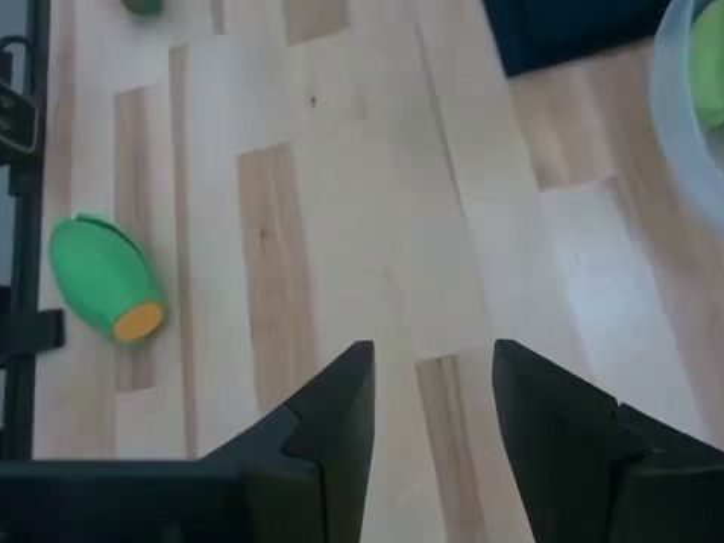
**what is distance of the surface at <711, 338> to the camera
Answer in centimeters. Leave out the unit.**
23.6

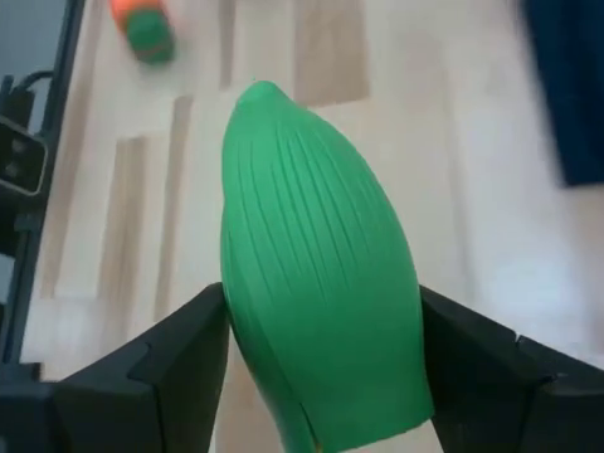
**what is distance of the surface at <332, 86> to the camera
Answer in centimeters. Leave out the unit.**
25.7

